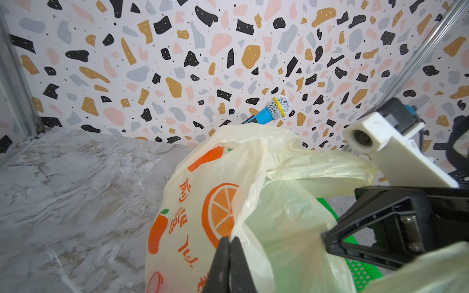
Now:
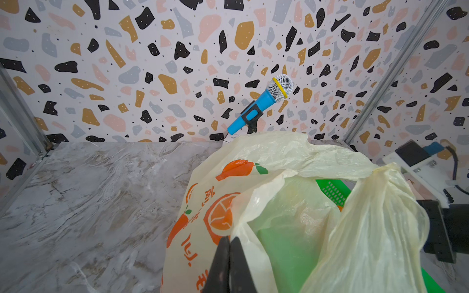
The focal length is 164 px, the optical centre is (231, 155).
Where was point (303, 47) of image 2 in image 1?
[301, 76]
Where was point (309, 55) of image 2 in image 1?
[306, 84]
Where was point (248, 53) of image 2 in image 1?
[252, 72]
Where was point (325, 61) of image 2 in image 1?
[319, 92]
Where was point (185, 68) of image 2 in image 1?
[192, 76]
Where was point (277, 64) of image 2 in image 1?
[277, 87]
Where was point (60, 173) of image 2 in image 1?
[49, 156]
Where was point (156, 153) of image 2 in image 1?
[151, 151]
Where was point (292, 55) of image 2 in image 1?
[291, 81]
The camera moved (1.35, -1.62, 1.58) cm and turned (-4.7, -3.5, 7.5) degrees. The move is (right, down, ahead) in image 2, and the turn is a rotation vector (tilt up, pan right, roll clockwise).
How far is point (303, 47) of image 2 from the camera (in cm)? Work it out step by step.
Same point in image 1: (301, 76)
Lens distortion: small, but non-square pixels can throw off triangulation
Estimated depth ≈ 52.1 cm
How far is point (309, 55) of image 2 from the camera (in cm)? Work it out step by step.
Same point in image 1: (306, 84)
Lens distortion: small, but non-square pixels can throw off triangulation
Estimated depth ≈ 54.0 cm
